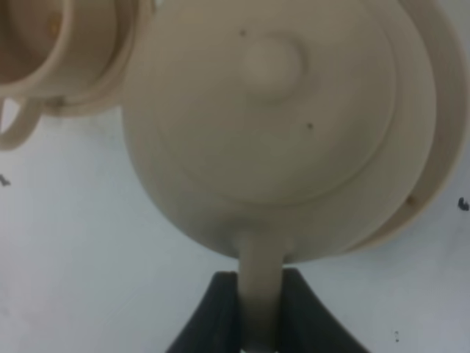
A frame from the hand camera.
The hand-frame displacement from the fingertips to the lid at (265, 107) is 0.4 cm to the right, 4.5 cm up and 2.6 cm forward.
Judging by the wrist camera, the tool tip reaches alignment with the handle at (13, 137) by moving up.
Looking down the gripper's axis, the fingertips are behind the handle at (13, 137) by 5.3 cm.
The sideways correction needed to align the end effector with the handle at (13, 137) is 8.2 cm to the left.
